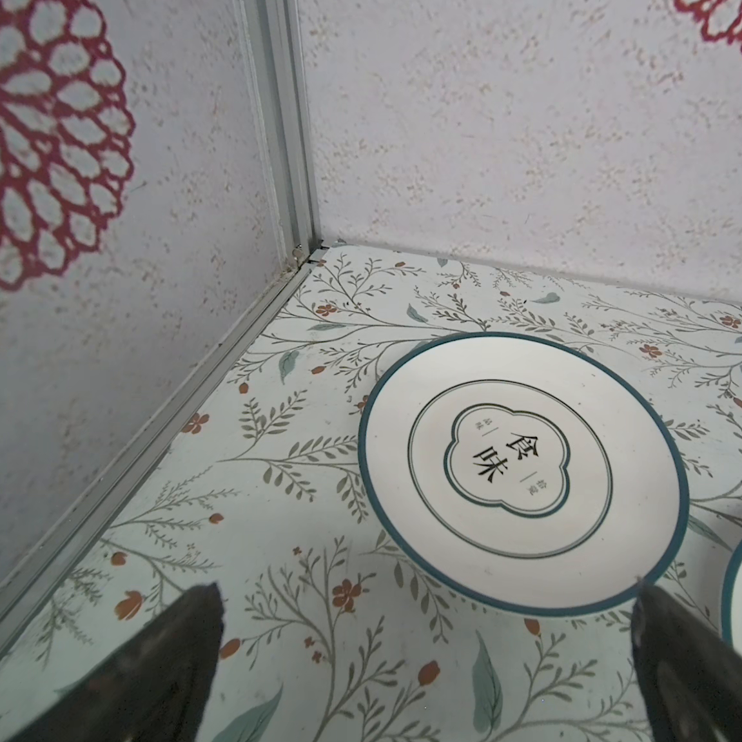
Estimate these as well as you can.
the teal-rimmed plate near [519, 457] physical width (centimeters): 17
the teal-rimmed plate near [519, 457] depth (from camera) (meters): 0.25
